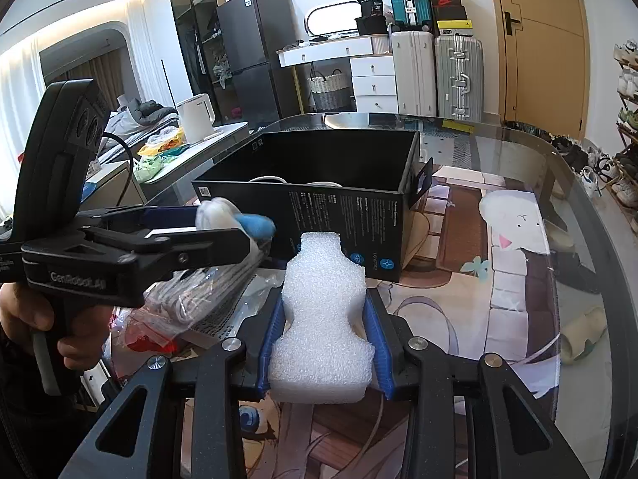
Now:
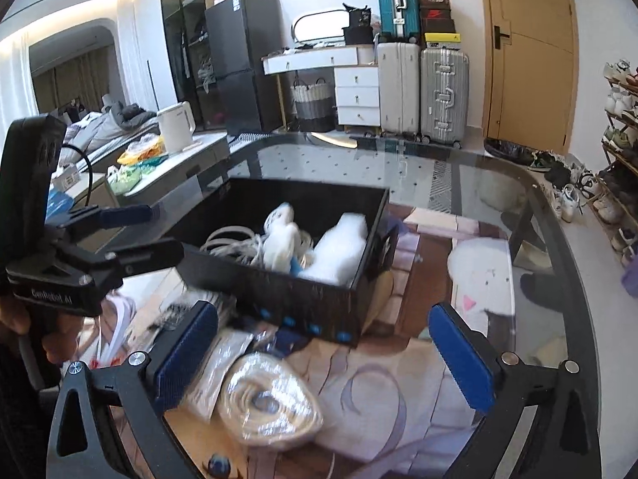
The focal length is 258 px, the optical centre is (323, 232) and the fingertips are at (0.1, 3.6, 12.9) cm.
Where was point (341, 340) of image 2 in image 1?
[383, 270]
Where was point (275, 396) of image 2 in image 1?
[319, 329]
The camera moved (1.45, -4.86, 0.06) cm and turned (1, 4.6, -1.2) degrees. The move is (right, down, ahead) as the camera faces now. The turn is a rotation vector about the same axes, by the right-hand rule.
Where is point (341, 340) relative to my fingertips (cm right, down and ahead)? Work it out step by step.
Same point in image 1: (383, 270)
Lens distortion: too large to triangulate
Depth by eye: about 17.9 cm
Right of the camera: about 1.3 cm
Down from the camera: about 8.0 cm
Offset = (right, down, depth) - fingertips = (1.3, 8.0, 17.9) - (0.1, 3.6, 12.9) = (1.2, 4.4, 5.0) cm
Between the fingers? no
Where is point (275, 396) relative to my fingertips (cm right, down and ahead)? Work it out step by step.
Same point in image 1: (319, 329)
Lens distortion: too large to triangulate
Depth by eye: about 13.8 cm
Right of the camera: about -3.1 cm
Down from the camera: about 10.4 cm
Offset = (right, down, depth) - fingertips = (-3.1, 10.4, 13.8) - (0.1, 3.6, 12.9) = (-3.2, 6.8, 0.9) cm
Between the fingers? no
